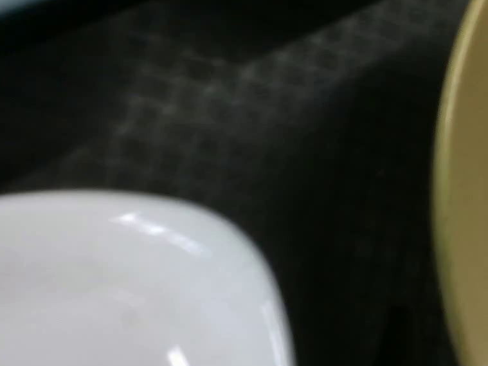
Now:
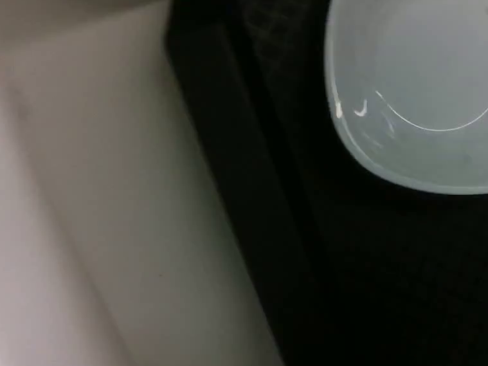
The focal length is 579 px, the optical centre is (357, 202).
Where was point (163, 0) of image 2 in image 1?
out of view
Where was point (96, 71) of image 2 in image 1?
out of view
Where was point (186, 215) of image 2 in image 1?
out of view
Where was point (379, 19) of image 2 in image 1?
out of view
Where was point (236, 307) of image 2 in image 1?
out of view
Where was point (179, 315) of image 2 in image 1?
out of view
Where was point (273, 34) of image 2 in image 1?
out of view
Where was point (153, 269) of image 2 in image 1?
out of view
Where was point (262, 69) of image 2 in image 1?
out of view
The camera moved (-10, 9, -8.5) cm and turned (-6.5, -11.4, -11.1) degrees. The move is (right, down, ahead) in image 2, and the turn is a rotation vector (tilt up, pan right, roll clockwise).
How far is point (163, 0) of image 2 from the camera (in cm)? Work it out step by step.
Same point in image 1: out of view, so can't triangulate
Depth: about 25.2 cm
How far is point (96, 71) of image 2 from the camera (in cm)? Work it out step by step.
Same point in image 1: out of view, so can't triangulate
Depth: about 24.8 cm
